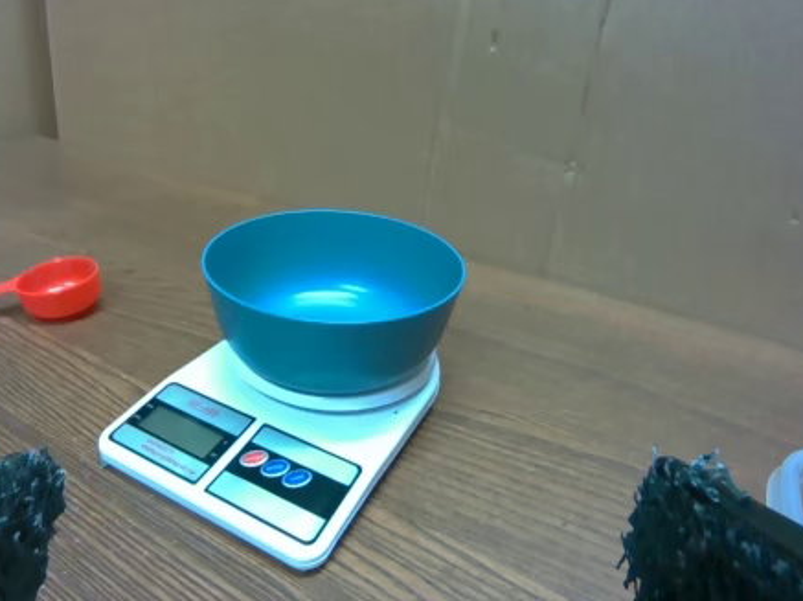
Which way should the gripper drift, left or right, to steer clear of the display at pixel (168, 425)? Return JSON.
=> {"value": "right"}
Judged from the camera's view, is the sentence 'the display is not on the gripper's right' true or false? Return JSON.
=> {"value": "true"}
